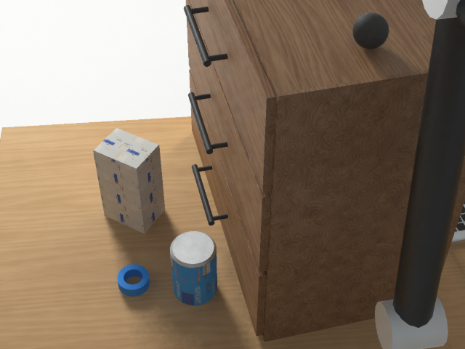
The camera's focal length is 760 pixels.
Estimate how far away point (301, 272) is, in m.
1.101
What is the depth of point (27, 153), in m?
1.513
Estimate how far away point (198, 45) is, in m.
1.059
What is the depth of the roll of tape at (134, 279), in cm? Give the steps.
Real size ≈ 5.3 cm
Endpoints: (117, 283), (149, 277)
Size in the image = √((149 - 117)² + (283 - 277)²) = 33 px
Distance = focal length × real size / size in the image = 760 × 5.3 / 33 = 122.1 cm
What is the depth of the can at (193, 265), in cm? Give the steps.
Real size ≈ 12.4 cm
Endpoints: (192, 231), (195, 304)
Size in the image = √((195 - 192)² + (304 - 231)²) = 73 px
Distance = focal length × real size / size in the image = 760 × 12.4 / 73 = 129.1 cm
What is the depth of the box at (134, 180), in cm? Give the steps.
Real size ≈ 11.0 cm
Endpoints: (99, 183), (162, 178)
Size in the image = √((162 - 99)² + (183 - 178)²) = 63 px
Distance = focal length × real size / size in the image = 760 × 11.0 / 63 = 132.7 cm
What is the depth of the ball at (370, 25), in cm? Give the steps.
Real size ≈ 4.1 cm
Endpoints: (370, 12), (370, 48)
Size in the image = 48 - 12 = 36 px
Distance = focal length × real size / size in the image = 760 × 4.1 / 36 = 86.6 cm
